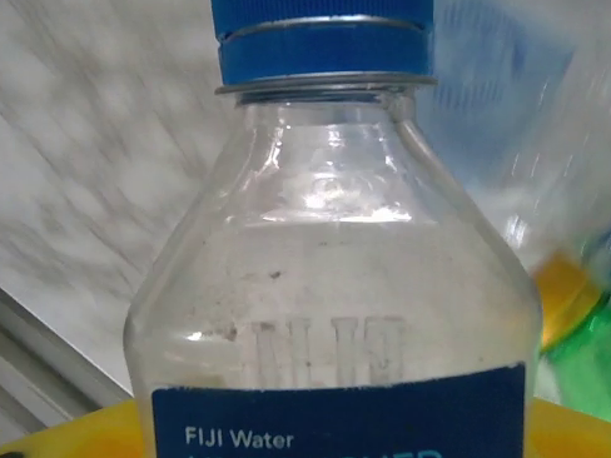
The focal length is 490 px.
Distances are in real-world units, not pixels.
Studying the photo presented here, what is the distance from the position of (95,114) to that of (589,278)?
0.223 m

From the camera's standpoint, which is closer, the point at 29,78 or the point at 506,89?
the point at 506,89

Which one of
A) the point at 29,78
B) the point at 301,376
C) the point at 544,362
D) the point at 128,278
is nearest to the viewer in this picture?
the point at 301,376

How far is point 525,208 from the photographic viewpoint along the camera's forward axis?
0.585 ft

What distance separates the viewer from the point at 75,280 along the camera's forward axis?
0.785 feet

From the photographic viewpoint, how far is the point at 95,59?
245 mm

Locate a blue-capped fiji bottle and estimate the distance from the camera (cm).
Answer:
(329, 287), 5.9 cm

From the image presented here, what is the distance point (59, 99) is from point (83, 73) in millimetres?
18

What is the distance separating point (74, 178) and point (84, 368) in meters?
0.090

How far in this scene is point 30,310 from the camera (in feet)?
0.812

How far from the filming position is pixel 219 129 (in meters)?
0.221

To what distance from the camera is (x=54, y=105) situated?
25.1 cm

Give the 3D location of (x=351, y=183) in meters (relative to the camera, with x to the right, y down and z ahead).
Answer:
(0.006, -0.006, 0.066)

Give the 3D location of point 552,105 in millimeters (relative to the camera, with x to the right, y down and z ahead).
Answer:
(93, -47, 177)

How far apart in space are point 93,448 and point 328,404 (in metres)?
0.040

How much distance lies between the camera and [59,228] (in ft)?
0.802

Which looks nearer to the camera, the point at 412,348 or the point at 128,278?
the point at 412,348

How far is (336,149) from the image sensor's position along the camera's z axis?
0.219 ft
